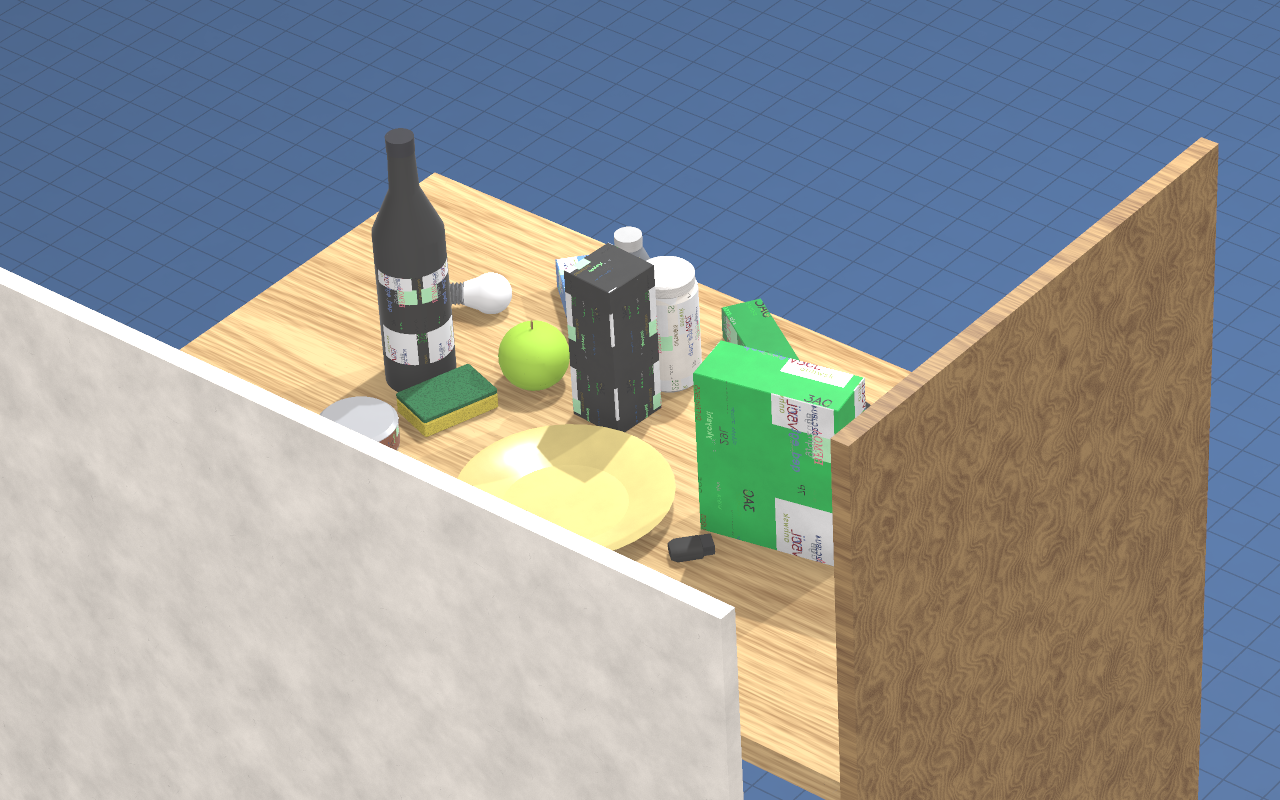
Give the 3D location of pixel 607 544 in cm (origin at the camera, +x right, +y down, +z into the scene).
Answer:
(-3.2, 14.4, 466.4)

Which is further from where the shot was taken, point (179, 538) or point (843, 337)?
point (843, 337)

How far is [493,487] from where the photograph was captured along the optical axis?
4.760 meters

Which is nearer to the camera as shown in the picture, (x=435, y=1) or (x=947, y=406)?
(x=947, y=406)

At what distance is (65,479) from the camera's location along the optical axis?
4619 mm

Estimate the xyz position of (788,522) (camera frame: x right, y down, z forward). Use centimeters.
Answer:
(14.8, 12.2, 463.8)

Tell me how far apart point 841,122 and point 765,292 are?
0.417 meters

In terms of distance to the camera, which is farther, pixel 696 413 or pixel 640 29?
pixel 640 29

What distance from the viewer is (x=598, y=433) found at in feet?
15.780

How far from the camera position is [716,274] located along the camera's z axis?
6153mm

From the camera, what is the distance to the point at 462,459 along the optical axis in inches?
189.56

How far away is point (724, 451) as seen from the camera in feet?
15.173

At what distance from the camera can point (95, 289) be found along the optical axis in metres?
6.192

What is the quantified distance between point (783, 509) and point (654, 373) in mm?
278

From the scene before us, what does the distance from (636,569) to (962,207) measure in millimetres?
2220

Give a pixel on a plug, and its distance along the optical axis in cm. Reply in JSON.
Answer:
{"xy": [691, 547], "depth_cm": 465.2}

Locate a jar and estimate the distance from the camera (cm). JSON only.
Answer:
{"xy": [677, 322], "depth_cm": 483.4}

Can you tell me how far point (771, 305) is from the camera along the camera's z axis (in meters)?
6.090

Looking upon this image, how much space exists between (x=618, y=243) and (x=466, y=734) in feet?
2.380
